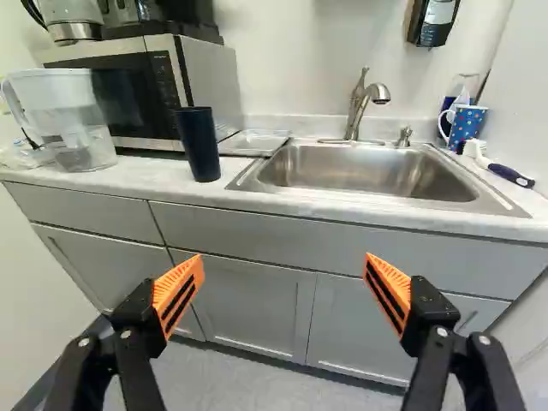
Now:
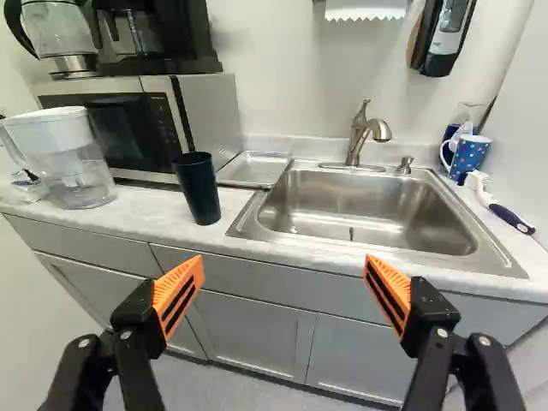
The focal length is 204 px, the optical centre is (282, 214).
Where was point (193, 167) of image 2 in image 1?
[193, 114]
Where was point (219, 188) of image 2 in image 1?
[219, 153]
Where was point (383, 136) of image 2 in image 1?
[382, 96]
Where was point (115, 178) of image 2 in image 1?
[115, 146]
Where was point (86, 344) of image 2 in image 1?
on the gripper
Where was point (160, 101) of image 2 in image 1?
[162, 60]
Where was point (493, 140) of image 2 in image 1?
[490, 109]
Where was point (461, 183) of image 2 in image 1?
[459, 152]
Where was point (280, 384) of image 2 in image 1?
[279, 366]
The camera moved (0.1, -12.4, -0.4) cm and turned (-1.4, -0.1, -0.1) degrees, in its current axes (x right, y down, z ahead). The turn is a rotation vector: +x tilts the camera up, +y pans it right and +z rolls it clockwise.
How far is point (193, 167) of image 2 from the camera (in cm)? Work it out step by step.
Same point in image 1: (193, 114)
Lens distortion: small
Corrected for the turn = (193, 114) rotated by (1.4, 0.1, 0.1) degrees = (193, 108)
Parallax in y = 108 − 167 = -59 px
Pixels from centre = 108 − 214 = -106 px
Depth = (focal length × move down − pixels from centre × move ahead) ÷ parallax = (204 × (-12.4) − (-106) × (-0.4)) ÷ (-59) = (-2529.6 − 42.4) ÷ (-59) = -2572 ÷ (-59) = 43.6 cm
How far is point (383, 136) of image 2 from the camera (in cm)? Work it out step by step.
Same point in image 1: (382, 96)
Lens distortion: small
Corrected for the turn = (382, 96) rotated by (1.4, 0.1, 0.1) degrees = (384, 89)
Parallax in y = 89 − 136 = -47 px
Pixels from centre = 89 − 214 = -125 px
Depth = (focal length × move down − pixels from centre × move ahead) ÷ parallax = (204 × (-12.4) − (-125) × (-0.4)) ÷ (-47) = (-2529.6 − 50) ÷ (-47) = -2579.6 ÷ (-47) = 54.9 cm
